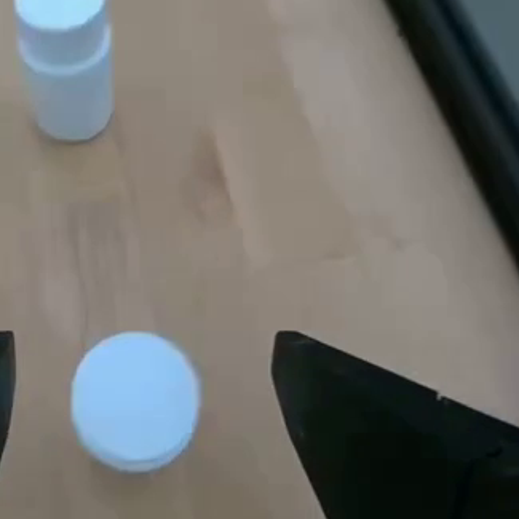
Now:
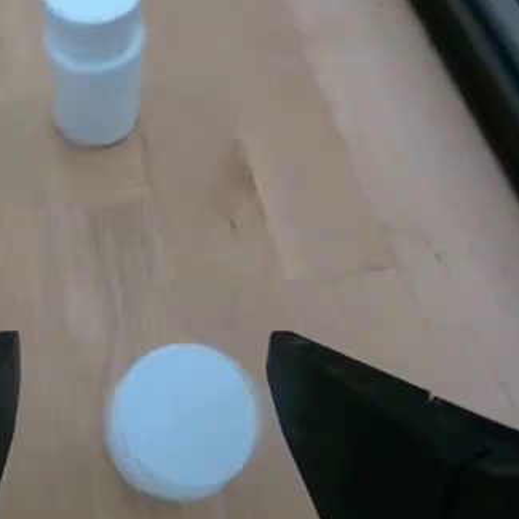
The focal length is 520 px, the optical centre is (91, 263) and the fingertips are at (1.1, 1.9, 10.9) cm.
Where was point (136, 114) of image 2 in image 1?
[111, 110]
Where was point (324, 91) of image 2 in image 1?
[295, 86]
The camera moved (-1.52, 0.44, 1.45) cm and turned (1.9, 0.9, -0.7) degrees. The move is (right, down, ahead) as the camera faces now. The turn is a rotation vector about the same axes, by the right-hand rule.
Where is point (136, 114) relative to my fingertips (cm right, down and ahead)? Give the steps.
Same point in image 1: (111, 110)
Lens distortion: small
With the camera's turn undone = (111, 110) rotated by (-1.9, -0.9, 0.7) degrees = (104, 129)
Disparity in x = 104 − 136 = -32 px
Pixels from centre = 104 − 91 = 13 px
Depth = (focal length × move right − pixels from centre × move ahead) ÷ disparity = (520 × (-1.52) − 13 × 1.45) ÷ (-32) = (-790.4 − 18.85) ÷ (-32) = -809.25 ÷ (-32) = 25.3 cm
Right of the camera = (x − centre x) × depth ÷ focal length = (136 − 91) × 25.3 ÷ 520 = 2.2 cm
Down from the camera = (y − centre y) × depth ÷ focal length = (114 − 263) × 25.3 ÷ 520 = -7.2 cm
From the fingertips = (right, down, depth) − fingertips = (2.2, -7.2, 25.3) − (1.1, 1.9, 10.9) = (1.1, -9.1, 14.4) cm
Is that point where the fingertips would close? no
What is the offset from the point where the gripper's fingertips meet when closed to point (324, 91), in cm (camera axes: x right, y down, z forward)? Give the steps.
Same point in image 1: (295, 86)
Lens distortion: small
With the camera's turn undone = (295, 86) rotated by (-1.9, -0.9, 0.7) degrees = (286, 108)
Disparity in x = 286 − 324 = -38 px
Pixels from centre = 286 − 91 = 195 px
Depth = (focal length × move right − pixels from centre × move ahead) ÷ disparity = (520 × (-1.52) − 195 × 1.45) ÷ (-38) = (-790.4 − 282.75) ÷ (-38) = -1073.15 ÷ (-38) = 28.2 cm
Right of the camera ≈ 12.8 cm
Down from the camera ≈ -9.4 cm
From the fingertips = (right, down, depth) − fingertips = (12.8, -9.4, 28.2) − (1.1, 1.9, 10.9) = (11.7, -11.3, 17.3) cm
Is that point where the fingertips would close? no
